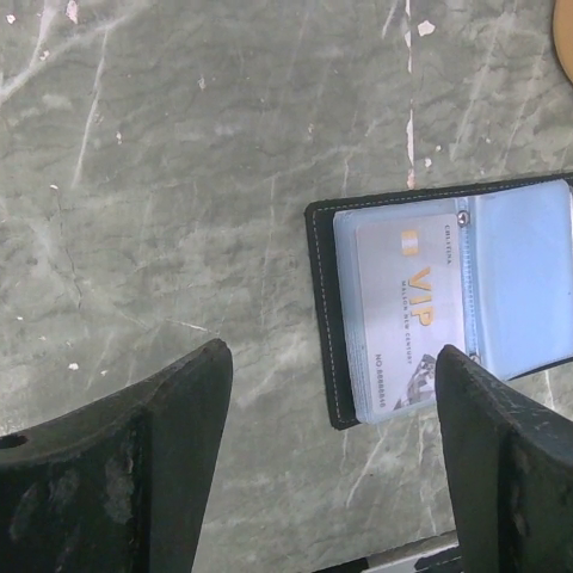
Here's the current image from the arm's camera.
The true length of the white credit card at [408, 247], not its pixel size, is 3.4 in.
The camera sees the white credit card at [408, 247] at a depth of 9.1 in.
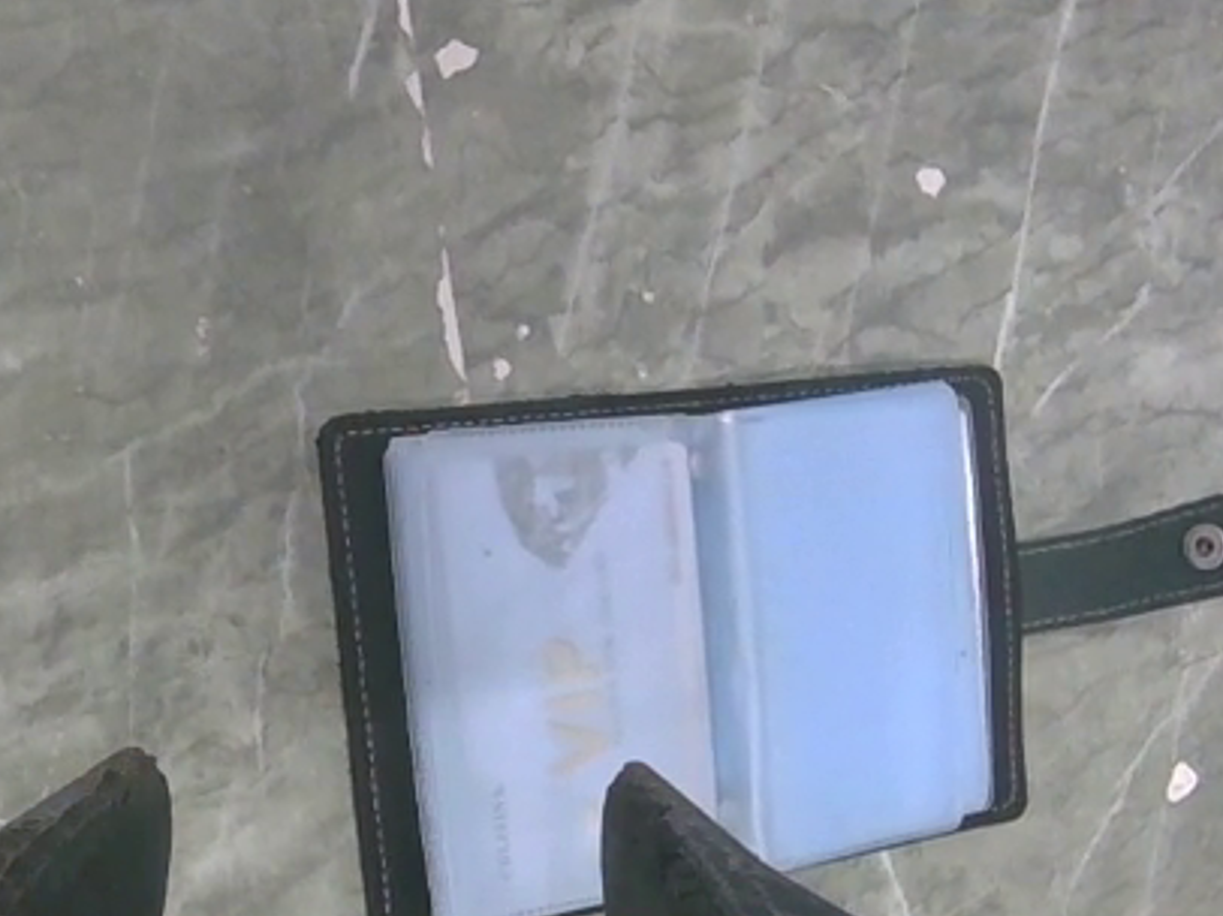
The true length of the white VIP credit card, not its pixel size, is 3.7 in.
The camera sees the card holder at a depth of 10.3 in.
